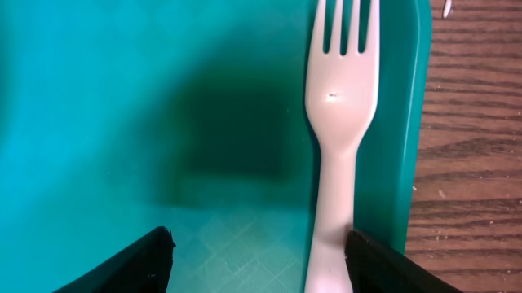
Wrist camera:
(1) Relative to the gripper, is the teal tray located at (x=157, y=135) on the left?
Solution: Yes
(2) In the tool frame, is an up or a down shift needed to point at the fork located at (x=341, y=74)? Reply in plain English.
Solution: For pointing at the fork located at (x=341, y=74), the required vertical shift in gripper coordinates is up.
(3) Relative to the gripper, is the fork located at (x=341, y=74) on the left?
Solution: No
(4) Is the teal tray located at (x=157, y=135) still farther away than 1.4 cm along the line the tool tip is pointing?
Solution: Yes
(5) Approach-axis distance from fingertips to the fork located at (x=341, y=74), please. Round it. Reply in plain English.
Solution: The gripper's remaining advance to be level with the fork located at (x=341, y=74) is 1 in.
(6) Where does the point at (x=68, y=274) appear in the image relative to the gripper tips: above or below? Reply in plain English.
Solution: In the image, the point at (x=68, y=274) is below the gripper tips.
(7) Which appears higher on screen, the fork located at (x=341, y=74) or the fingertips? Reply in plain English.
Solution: In the 2D image, the fork located at (x=341, y=74) appears higher than the fingertips.
